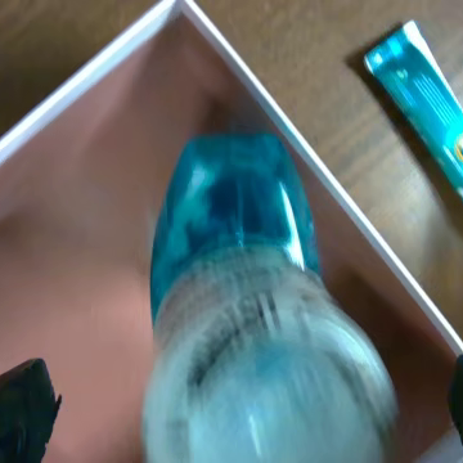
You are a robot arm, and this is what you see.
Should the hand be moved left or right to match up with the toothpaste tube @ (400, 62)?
right

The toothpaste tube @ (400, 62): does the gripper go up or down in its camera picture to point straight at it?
up

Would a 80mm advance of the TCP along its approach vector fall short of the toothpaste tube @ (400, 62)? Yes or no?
yes

